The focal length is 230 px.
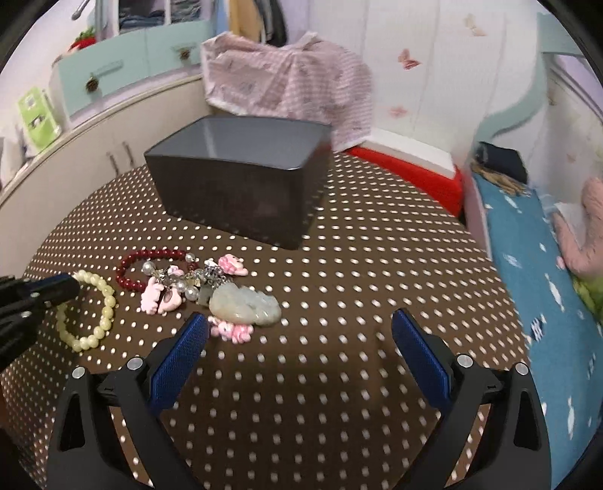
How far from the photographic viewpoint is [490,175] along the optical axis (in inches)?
32.80

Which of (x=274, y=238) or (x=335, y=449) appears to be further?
(x=274, y=238)

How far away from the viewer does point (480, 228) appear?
0.718 m

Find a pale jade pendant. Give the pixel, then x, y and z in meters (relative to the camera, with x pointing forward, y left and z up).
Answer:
[245,305], at (0.133, 0.031, -0.032)

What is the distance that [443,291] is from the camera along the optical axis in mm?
153

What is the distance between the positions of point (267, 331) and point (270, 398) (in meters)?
0.042

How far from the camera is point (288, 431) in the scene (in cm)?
9.6

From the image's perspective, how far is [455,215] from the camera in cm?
105.4

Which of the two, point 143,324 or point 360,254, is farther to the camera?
point 360,254

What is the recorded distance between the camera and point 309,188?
159mm

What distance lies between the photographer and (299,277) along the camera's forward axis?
0.530 ft

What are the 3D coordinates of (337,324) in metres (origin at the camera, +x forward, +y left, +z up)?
(0.139, -0.025, -0.046)

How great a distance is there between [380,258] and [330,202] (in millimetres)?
75

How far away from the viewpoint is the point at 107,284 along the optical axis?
0.489 feet

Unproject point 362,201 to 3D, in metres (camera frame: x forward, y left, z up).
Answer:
(0.220, -0.064, 0.049)

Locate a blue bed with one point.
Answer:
[535,302]

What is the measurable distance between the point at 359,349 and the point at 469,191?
1245 millimetres
